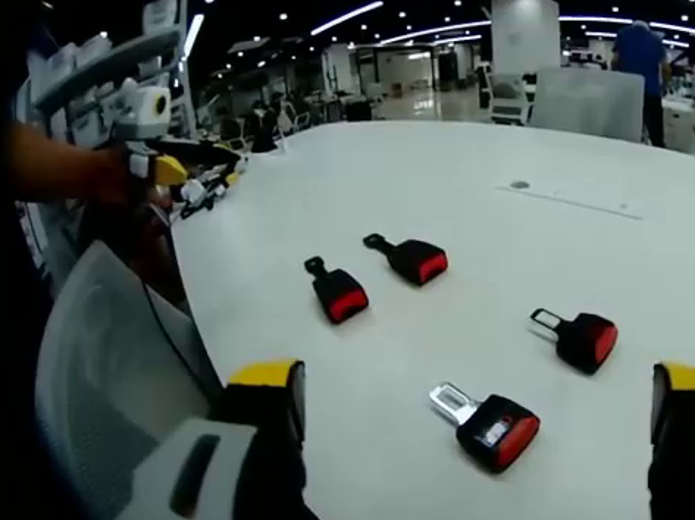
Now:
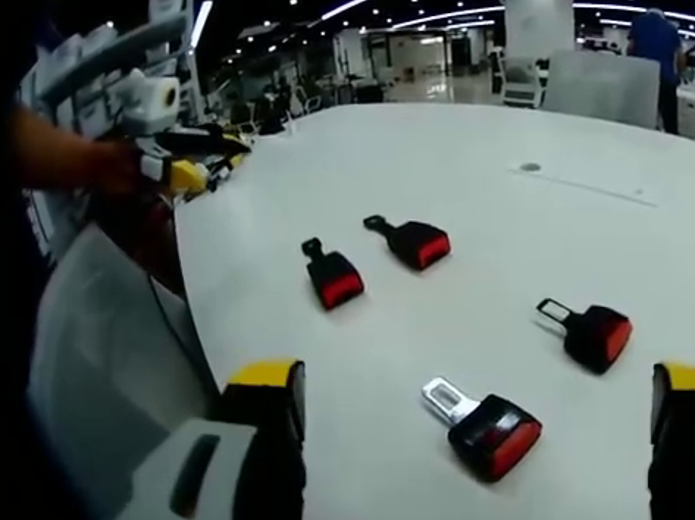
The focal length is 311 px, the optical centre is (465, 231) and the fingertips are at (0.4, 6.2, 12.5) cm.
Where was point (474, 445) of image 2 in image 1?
[480, 440]
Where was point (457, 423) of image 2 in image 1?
[464, 422]
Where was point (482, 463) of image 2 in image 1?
[487, 456]
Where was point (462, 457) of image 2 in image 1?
[468, 452]
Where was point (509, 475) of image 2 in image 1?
[512, 466]
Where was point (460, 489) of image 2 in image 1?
[466, 481]
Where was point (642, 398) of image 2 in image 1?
[640, 398]
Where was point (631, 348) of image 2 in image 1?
[618, 351]
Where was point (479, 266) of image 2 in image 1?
[476, 281]
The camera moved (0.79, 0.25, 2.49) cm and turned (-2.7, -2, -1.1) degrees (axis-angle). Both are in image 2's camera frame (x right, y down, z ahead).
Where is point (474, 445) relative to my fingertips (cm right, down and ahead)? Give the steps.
Same point in image 1: (480, 440)
Lens distortion: significant, but it mostly cancels in the depth
Corrected for the turn = (480, 440) rotated by (2.7, 2, 1.1) degrees = (487, 420)
Shift in y = 420 - 445 = -25 px
Pixels from centre = 420 - 231 = 189 px
Depth = (focal length * move down - pixels from centre * move ahead) / shift = (311 * 0.25 - 189 * 2.49) / (-25) = (77.75 - 470.61) / (-25) = -392.86 / (-25) = 15.7 cm
Right of the camera ≈ 0.6 cm
Down from the camera ≈ 13.1 cm
Offset = (right, down, depth) - fingertips = (0.6, 13.1, 15.7) - (0.4, 6.2, 12.5) = (0.2, 6.9, 3.2) cm
Between the fingers? no
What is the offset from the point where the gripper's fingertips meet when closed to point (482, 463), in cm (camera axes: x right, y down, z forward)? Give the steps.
Same point in image 1: (487, 456)
Lens distortion: significant, but it mostly cancels in the depth
Corrected for the turn = (487, 456) rotated by (2.7, 2, 1.1) degrees = (493, 435)
Shift in y = 435 - 463 = -28 px
Pixels from centre = 435 - 231 = 204 px
Depth = (focal length * move down - pixels from centre * move ahead) / shift = (311 * 0.25 - 204 * 2.49) / (-28) = (77.75 - 507.96) / (-28) = -430.21 / (-28) = 15.4 cm
Right of the camera ≈ 1.1 cm
Down from the camera ≈ 14.5 cm
Offset = (right, down, depth) - fingertips = (1.1, 14.5, 15.4) - (0.4, 6.2, 12.5) = (0.7, 8.3, 2.9) cm
Between the fingers? no
